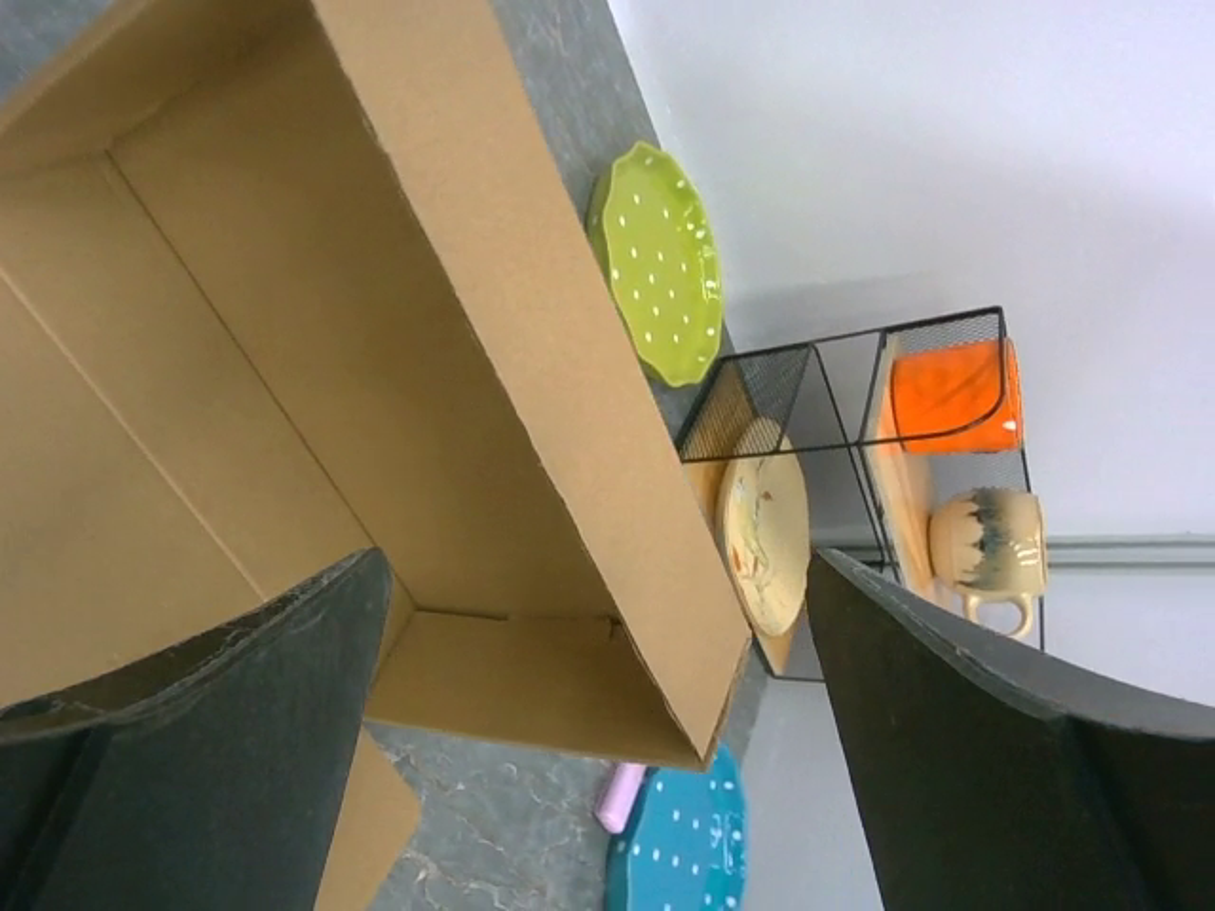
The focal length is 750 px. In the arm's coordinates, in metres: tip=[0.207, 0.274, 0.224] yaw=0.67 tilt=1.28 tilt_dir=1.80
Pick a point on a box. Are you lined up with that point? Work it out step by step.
Box: at (310, 327)
Going straight down, the gripper lands at: (111, 577)
Gap right in the image ≈ 0.037 m
Gap up in the image ≈ 0.095 m
Image right, in the arm's axes = (cos(yaw), sin(yaw)) = (cos(0.67), sin(0.67)) = (0.784, 0.621)
Image up, in the arm's axes = (-sin(yaw), cos(yaw)) = (-0.621, 0.784)
Move = gap right × image right + gap up × image up = 0.037 × (0.784, 0.621) + 0.095 × (-0.621, 0.784) = (-0.030, 0.097) m
New position = tip + move = (0.207, 0.274) + (-0.030, 0.097) = (0.177, 0.371) m
Length of the move = √((-0.030)² + 0.097²) = 0.102 m
Lined up (within 0.02 m)? 0.102 ≥ 0.02, so no
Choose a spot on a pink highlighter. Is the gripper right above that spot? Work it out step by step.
Pink highlighter: at (621, 788)
Going straight down, the gripper lands at: (111, 577)
Gap right in the image ≈ 0.326 m
Gap up in the image ≈ -0.136 m
Image right, in the arm's axes = (cos(yaw), sin(yaw)) = (cos(0.67), sin(0.67)) = (0.784, 0.621)
Image up, in the arm's axes = (-sin(yaw), cos(yaw)) = (-0.621, 0.784)
Move = gap right × image right + gap up × image up = 0.326 × (0.784, 0.621) + (-0.136) × (-0.621, 0.784) = (0.340, 0.096) m
New position = tip + move = (0.207, 0.274) + (0.340, 0.096) = (0.547, 0.370) m
Length of the move = √(0.340² + 0.096²) = 0.353 m
Lined up (within 0.02 m)? 0.353 ≥ 0.02, so no
